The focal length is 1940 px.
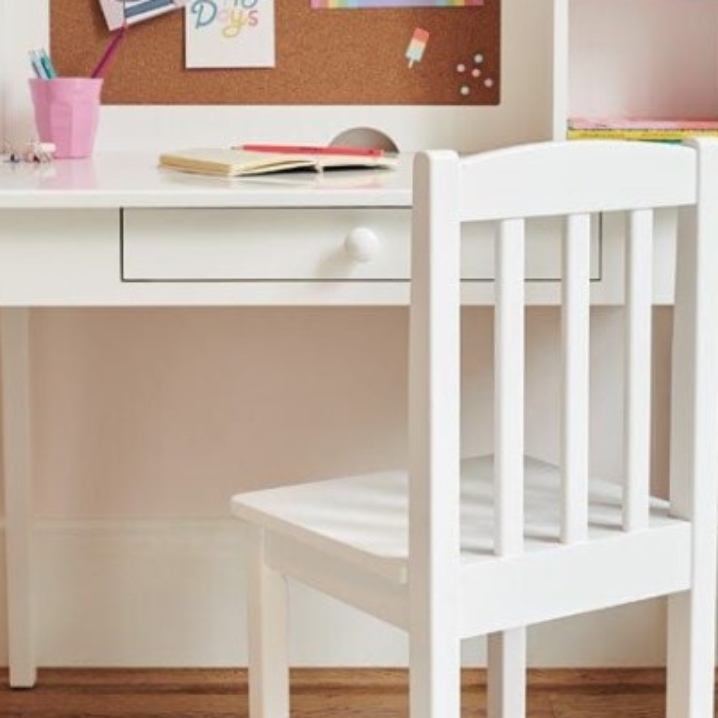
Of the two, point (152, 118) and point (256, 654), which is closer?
point (256, 654)

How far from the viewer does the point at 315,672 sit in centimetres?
270

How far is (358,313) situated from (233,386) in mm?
203

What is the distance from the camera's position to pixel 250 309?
268cm

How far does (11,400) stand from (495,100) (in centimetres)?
77

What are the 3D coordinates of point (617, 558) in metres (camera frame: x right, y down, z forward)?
(0.25, 0.19, 1.85)

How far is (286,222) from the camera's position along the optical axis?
204 centimetres

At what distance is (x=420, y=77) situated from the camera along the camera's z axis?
8.46 ft

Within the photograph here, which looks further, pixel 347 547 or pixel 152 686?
pixel 152 686

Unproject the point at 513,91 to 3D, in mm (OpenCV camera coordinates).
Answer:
(206, -357, 2580)

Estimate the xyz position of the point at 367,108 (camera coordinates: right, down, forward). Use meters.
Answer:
(0.01, -0.34, 2.58)

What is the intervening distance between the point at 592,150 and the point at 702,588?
47cm

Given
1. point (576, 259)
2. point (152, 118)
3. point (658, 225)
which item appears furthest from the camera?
point (152, 118)

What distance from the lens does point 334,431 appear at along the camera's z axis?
2708 mm

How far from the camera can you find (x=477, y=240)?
2.10m

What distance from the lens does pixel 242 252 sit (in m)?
2.04

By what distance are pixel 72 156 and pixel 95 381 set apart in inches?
16.5

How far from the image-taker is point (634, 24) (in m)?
2.58

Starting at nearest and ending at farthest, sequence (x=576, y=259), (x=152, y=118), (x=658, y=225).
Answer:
(x=576, y=259) → (x=658, y=225) → (x=152, y=118)

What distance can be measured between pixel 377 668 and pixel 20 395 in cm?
62

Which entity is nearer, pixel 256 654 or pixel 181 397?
pixel 256 654

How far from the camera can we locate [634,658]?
2.71 meters

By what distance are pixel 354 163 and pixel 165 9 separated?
1.69 ft
